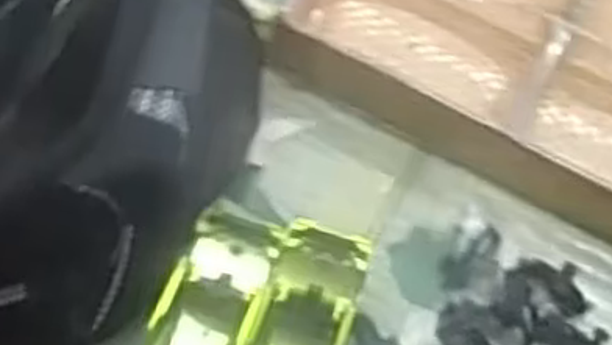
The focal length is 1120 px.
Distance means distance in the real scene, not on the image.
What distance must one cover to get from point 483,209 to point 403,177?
5.2 cm

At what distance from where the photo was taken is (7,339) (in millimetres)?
644

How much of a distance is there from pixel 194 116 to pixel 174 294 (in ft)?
0.350

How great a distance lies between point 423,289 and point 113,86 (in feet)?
0.722

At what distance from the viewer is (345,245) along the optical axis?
65.3cm

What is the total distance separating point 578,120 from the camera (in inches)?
27.64

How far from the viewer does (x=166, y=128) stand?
656 mm

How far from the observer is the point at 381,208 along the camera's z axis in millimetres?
695

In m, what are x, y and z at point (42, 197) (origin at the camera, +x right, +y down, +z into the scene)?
(-0.155, 0.014, 0.647)

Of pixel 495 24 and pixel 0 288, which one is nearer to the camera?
pixel 0 288

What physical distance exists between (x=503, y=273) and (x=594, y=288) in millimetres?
62

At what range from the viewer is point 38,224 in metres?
0.647

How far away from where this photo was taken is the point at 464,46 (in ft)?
2.416

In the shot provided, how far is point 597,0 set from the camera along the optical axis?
0.741 m

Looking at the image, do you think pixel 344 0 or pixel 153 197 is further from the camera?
pixel 344 0

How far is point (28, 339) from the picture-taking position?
0.649m

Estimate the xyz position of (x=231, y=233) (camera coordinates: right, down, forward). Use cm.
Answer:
(-4.5, 3.7, 67.9)

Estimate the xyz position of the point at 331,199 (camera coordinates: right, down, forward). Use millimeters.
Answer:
(16, 17, 693)

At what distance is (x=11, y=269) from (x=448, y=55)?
0.309m

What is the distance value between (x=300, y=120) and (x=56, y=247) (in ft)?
0.558
